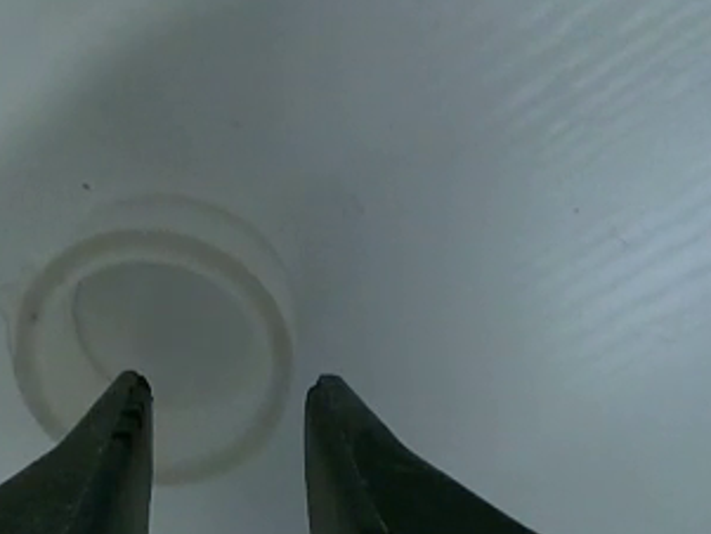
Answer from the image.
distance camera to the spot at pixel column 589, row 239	17 centimeters.
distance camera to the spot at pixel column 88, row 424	11 centimeters.
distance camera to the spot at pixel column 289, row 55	16 centimeters.
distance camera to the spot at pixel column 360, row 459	10 centimeters.
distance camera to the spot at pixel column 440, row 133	16 centimeters.
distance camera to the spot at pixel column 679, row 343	18 centimeters.
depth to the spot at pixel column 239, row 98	16 centimeters.
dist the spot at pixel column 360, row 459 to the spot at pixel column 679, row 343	10 centimeters.
